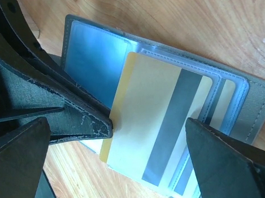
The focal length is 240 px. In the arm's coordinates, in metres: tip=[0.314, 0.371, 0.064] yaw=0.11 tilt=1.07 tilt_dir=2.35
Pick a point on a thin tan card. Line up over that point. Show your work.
Thin tan card: at (149, 124)
Going straight down, the gripper lands at: (135, 118)
Gap right in the picture ≈ 0.008 m
Gap up in the picture ≈ -0.003 m
Picture right, in the arm's axes = (cos(yaw), sin(yaw)) = (cos(0.11), sin(0.11)) = (0.994, 0.110)
Picture up, in the arm's axes = (-sin(yaw), cos(yaw)) = (-0.110, 0.994)
Move = gap right × picture right + gap up × picture up = 0.008 × (0.994, 0.110) + (-0.003) × (-0.110, 0.994) = (0.008, -0.002) m
New position = tip + move = (0.314, 0.371) + (0.008, -0.002) = (0.322, 0.369) m
Length of the move = √(0.008² + (-0.002)²) = 0.008 m
Lined up to begin with (within 0.02 m)? 0.008 < 0.02, so yes
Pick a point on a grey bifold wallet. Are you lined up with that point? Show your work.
Grey bifold wallet: at (259, 99)
Going straight down, the gripper lands at: (135, 118)
Gap right in the picture ≈ 0.066 m
Gap up in the picture ≈ 0.017 m
Picture right, in the arm's axes = (cos(yaw), sin(yaw)) = (cos(0.11), sin(0.11)) = (0.994, 0.110)
Picture up, in the arm's axes = (-sin(yaw), cos(yaw)) = (-0.110, 0.994)
Move = gap right × picture right + gap up × picture up = 0.066 × (0.994, 0.110) + 0.017 × (-0.110, 0.994) = (0.064, 0.024) m
New position = tip + move = (0.314, 0.371) + (0.064, 0.024) = (0.378, 0.395) m
Length of the move = √(0.064² + 0.024²) = 0.068 m
Lined up (within 0.02 m)? 0.068 ≥ 0.02, so no
